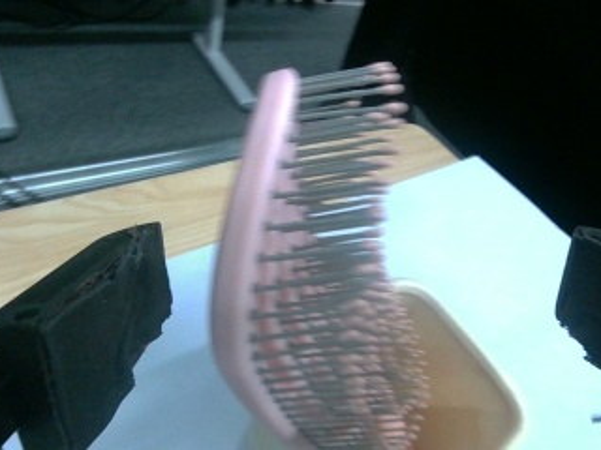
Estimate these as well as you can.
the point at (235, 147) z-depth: 133.0 centimetres
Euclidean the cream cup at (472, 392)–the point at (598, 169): 79.7 centimetres
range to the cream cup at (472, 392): 17.7 centimetres
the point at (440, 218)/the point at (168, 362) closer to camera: the point at (168, 362)
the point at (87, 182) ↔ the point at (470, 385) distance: 114.0 centimetres
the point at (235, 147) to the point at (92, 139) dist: 40.9 centimetres
